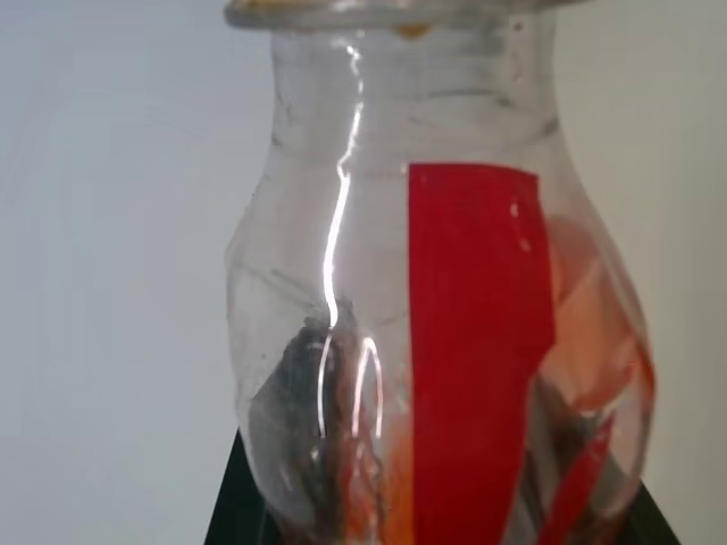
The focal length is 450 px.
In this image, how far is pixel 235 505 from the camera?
0.06 metres

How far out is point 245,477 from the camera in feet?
0.21

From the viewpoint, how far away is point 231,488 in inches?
2.52
